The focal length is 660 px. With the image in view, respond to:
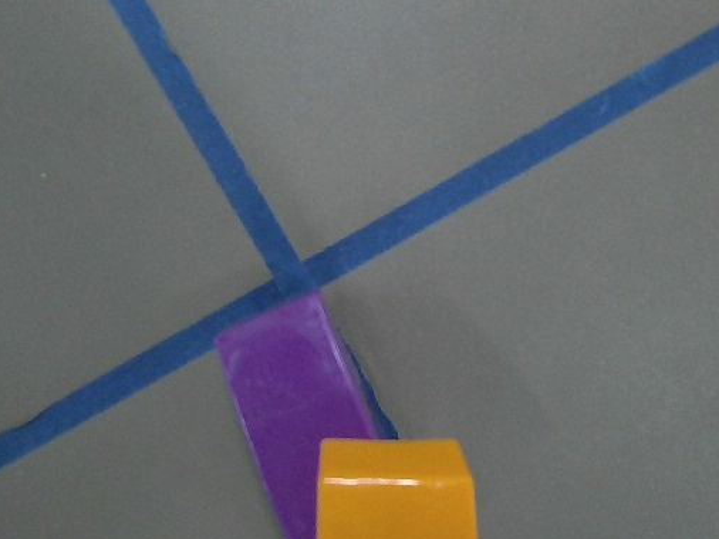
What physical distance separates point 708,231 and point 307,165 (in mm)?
126

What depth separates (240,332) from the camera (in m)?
0.176

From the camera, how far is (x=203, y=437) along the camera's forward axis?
205mm

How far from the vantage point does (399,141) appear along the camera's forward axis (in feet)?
0.675

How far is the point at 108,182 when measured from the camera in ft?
0.671

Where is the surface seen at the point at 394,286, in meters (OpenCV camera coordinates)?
(0.011, 0.005, 0.205)

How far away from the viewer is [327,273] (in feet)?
0.673

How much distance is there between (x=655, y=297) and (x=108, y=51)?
187mm

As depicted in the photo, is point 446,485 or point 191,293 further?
point 191,293

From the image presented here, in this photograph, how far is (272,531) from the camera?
205mm

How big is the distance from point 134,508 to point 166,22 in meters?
0.154

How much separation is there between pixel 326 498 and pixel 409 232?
9.9cm

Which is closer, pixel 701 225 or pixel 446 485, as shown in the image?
pixel 446 485

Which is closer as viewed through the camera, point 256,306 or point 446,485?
point 446,485

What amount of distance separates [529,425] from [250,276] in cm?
9.9

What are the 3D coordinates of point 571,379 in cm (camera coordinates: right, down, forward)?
(6.6, 3.4, 20.7)

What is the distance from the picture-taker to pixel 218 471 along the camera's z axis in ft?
0.673

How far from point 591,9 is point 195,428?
18.0cm

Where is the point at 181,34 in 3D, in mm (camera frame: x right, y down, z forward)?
(-56, -73, 205)

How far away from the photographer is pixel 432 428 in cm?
20.6

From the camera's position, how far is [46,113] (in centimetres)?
20.4
